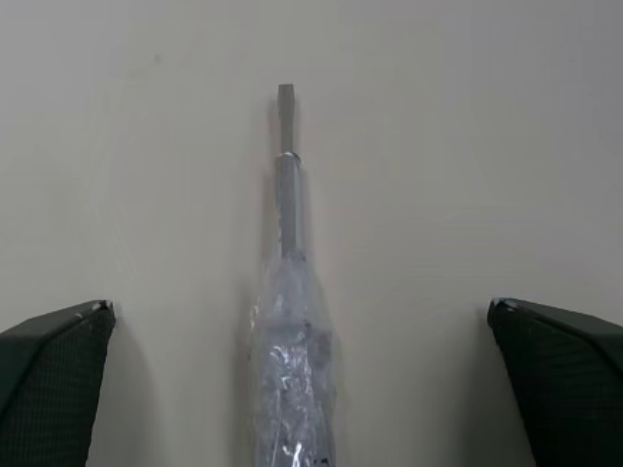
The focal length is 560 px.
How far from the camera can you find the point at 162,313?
0.342 feet

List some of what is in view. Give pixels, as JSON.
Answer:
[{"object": "clear-handled screwdriver", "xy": [290, 386]}]

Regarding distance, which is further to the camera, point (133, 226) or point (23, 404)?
point (133, 226)

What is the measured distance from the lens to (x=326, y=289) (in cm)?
10.8

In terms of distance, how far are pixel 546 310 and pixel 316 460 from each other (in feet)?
0.141

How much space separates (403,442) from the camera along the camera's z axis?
0.094 m

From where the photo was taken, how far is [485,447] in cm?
9.5

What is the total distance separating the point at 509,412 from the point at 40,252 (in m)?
0.094

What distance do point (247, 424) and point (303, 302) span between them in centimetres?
2.3

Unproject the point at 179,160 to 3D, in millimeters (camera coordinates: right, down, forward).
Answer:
(-29, -16, 123)

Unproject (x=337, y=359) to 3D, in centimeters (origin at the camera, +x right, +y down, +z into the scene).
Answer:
(0.4, 2.3, 10.1)

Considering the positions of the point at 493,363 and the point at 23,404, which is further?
the point at 493,363

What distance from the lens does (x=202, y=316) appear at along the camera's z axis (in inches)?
4.10

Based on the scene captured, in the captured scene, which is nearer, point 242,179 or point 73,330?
point 73,330

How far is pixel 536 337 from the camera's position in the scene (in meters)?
0.088

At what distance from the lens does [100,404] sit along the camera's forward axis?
0.095 meters

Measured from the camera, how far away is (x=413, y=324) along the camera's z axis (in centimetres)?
10.5
